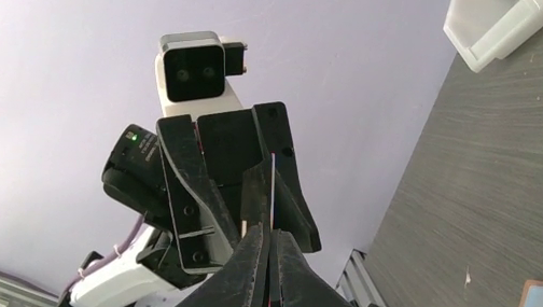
(1) Work out whether the surface at (457,206) or the surface at (359,173) is the more distant one.
Solution: the surface at (359,173)
(2) Work out whether the surface at (474,253) or the surface at (428,139) is the more distant one.
Solution: the surface at (428,139)
(3) Work out whether the surface at (14,13) or the surface at (460,93) is the more distant one.
Solution: the surface at (14,13)
